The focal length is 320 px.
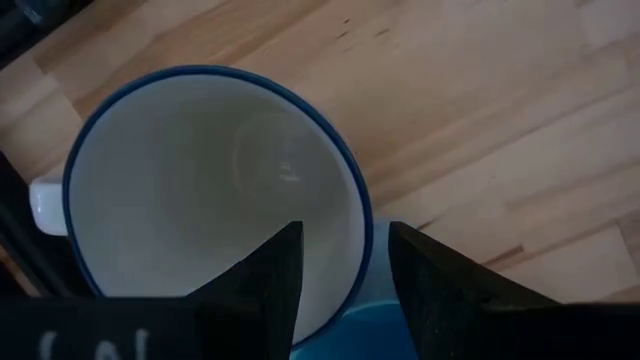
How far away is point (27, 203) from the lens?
0.641ft

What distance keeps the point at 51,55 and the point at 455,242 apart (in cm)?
25.3

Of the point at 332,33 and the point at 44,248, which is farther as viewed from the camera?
the point at 44,248

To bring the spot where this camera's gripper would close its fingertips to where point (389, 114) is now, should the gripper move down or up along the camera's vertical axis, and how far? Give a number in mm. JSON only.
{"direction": "up", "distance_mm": 56}

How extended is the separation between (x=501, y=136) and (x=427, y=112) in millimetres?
42

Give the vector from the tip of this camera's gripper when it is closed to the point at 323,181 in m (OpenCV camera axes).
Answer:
(-0.010, -0.020, 0.059)

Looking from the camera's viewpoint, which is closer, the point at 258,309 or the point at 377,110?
the point at 258,309

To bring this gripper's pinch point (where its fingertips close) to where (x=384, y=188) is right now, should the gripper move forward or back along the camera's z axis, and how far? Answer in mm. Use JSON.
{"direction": "forward", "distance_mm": 75}

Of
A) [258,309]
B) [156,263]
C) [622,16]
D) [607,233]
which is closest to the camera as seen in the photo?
[258,309]

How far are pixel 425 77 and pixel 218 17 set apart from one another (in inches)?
4.41

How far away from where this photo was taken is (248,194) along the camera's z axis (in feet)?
0.561

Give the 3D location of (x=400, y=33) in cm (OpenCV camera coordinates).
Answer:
(3.9, -7.6, 16.3)

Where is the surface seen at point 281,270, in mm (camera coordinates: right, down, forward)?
(-9, 19, 72)

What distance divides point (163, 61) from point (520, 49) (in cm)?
18.6

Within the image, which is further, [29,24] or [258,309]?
[29,24]

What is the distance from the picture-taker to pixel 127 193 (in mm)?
107

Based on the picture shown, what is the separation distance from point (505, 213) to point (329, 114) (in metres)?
0.115

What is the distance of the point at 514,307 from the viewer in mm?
56

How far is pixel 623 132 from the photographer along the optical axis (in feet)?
0.552

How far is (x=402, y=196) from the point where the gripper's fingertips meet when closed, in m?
0.085

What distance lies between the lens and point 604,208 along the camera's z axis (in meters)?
0.179

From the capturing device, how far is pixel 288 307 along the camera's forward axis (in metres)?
0.079

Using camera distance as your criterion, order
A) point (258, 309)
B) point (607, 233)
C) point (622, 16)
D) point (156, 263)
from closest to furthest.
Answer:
point (258, 309), point (156, 263), point (622, 16), point (607, 233)

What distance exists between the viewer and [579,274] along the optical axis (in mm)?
190

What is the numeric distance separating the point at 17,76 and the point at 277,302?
219mm

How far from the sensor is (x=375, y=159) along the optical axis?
18.1 centimetres

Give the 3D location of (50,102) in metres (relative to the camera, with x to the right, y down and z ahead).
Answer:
(-0.158, -0.047, 0.185)
